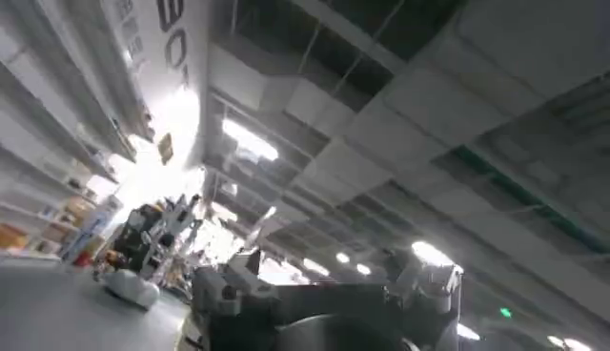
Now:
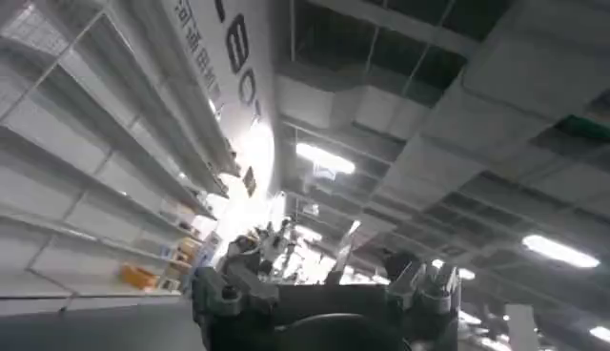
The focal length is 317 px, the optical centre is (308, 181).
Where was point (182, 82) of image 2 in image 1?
[92, 25]
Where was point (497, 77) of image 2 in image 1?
[411, 98]
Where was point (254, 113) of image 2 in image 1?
[181, 79]
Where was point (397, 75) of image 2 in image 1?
[332, 75]
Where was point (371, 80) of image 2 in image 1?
[306, 73]
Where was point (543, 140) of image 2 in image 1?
[441, 162]
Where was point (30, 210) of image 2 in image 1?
out of view
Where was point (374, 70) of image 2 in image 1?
[310, 64]
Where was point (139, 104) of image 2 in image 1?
[29, 36]
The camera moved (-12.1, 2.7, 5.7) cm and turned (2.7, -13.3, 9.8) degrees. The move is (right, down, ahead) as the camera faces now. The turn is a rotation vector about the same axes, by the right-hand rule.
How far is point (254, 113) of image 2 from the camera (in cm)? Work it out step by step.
Same point in image 1: (181, 79)
Lens distortion: small
Corrected for the turn = (181, 79) rotated by (-2.7, 13.3, -9.8) degrees = (248, 117)
Disparity in x = 248 - 254 = -6 px, too small to triangulate
Depth: about 499.9 cm
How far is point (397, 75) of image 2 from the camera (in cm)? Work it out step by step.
Same point in image 1: (332, 75)
Lens distortion: small
Corrected for the turn = (332, 75) rotated by (-2.7, 13.3, -9.8) degrees = (389, 79)
Disparity in x = 389 - 397 = -8 px, too small to triangulate
Depth: about 510.3 cm
